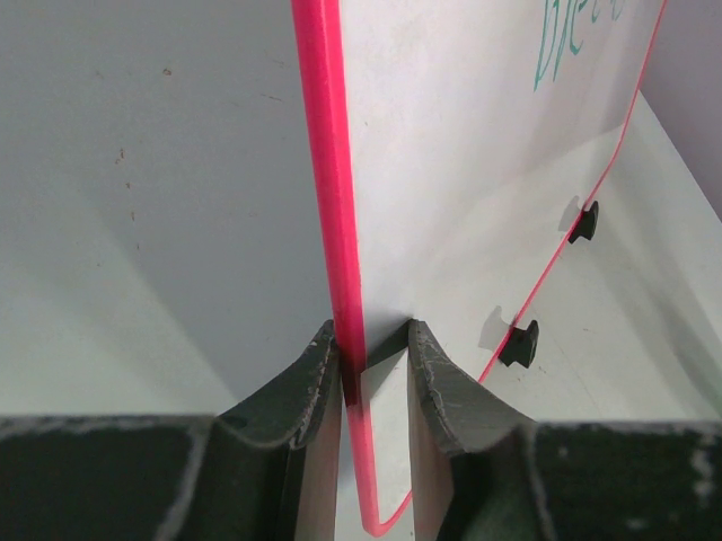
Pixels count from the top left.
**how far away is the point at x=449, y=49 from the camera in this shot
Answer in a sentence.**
The z-distance from the camera to the point at x=449, y=49 is 4.3 in.

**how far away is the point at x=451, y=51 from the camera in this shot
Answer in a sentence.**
The z-distance from the camera to the point at x=451, y=51 is 4.4 in.

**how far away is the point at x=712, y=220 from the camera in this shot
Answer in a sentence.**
The z-distance from the camera to the point at x=712, y=220 is 23.6 in.

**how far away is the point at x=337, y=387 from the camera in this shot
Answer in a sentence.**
The z-distance from the camera to the point at x=337, y=387 is 3.7 in.

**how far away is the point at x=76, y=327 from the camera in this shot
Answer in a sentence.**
The z-distance from the camera to the point at x=76, y=327 is 7.7 in.

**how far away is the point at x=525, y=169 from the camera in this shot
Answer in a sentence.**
The z-distance from the camera to the point at x=525, y=169 is 7.7 in.

